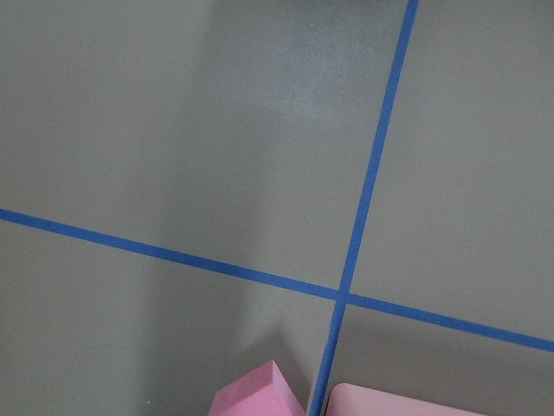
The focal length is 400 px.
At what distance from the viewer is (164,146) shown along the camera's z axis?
0.378m

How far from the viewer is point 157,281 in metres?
0.373

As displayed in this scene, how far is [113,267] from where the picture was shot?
1.225 feet

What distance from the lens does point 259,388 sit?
31.8cm

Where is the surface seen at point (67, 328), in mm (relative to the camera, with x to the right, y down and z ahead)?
(-195, 113, 371)

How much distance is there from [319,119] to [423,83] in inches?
4.13

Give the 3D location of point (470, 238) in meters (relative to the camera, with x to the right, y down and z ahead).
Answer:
(0.181, 0.030, 0.375)

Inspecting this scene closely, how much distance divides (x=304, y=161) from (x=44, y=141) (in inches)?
9.73

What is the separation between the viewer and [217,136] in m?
0.379

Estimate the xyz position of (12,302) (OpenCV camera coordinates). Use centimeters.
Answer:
(-24.7, 8.9, 37.2)

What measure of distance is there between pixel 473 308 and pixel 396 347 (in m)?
0.081

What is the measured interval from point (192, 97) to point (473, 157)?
27.3 centimetres

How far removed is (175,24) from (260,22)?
3.21 inches

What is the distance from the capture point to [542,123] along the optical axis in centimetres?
37.9

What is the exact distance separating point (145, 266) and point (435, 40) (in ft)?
1.146

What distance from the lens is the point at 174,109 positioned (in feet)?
1.245

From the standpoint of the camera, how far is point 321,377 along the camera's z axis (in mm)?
370

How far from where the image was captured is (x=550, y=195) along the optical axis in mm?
376
